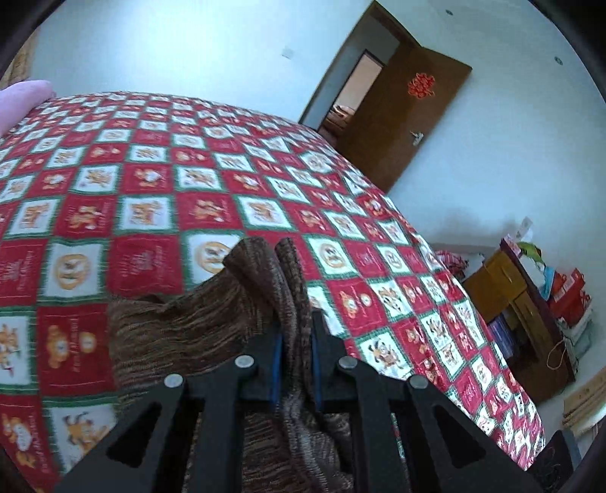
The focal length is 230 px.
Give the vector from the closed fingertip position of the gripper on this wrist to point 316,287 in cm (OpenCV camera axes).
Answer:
(3.0, 0.6, 19.1)

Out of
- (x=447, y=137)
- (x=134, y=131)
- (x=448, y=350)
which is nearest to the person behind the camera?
(x=448, y=350)

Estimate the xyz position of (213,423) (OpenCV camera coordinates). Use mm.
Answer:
(-21, 43, 46)

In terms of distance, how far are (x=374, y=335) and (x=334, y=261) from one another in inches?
5.39

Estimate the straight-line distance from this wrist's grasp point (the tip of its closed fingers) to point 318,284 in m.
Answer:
0.200

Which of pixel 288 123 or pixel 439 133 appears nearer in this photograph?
pixel 288 123

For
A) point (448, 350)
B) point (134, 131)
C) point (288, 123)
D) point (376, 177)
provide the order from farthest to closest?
point (376, 177), point (288, 123), point (134, 131), point (448, 350)

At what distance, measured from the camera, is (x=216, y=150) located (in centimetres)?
48.5

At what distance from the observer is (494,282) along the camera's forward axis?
0.991m

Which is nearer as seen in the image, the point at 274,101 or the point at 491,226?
the point at 491,226

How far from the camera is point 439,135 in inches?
65.33

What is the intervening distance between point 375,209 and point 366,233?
0.160m

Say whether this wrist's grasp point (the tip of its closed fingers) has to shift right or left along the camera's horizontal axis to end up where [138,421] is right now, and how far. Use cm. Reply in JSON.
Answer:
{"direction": "left", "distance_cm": 4.5}

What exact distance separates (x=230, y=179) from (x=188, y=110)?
512mm

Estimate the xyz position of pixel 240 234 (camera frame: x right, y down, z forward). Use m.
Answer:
(-0.079, -0.034, 0.320)

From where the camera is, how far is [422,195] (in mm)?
1930

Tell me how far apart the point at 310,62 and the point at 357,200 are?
1.826 meters

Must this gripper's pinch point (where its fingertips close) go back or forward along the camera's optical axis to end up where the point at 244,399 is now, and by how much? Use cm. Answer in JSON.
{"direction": "back", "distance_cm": 7.0}

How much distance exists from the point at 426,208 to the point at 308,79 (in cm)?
164.8

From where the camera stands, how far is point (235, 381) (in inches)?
2.49

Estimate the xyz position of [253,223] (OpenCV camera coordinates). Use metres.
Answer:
(-0.064, -0.053, 0.350)

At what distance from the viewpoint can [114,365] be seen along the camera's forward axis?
5.37 inches

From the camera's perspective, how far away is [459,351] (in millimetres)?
369

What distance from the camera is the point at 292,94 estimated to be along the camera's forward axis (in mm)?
1745

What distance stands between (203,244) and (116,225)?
0.131 meters

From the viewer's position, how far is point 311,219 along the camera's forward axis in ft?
1.433

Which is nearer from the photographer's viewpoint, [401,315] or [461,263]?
[401,315]
